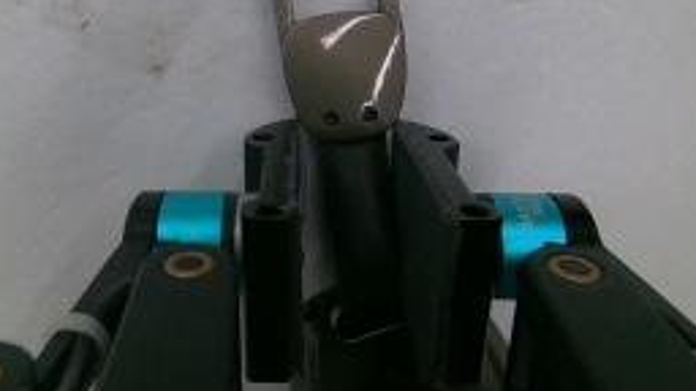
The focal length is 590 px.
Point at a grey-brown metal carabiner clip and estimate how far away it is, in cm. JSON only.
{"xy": [341, 47], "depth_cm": 8.6}
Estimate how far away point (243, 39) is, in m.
0.106
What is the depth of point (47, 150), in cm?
10.7
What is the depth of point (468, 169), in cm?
11.1
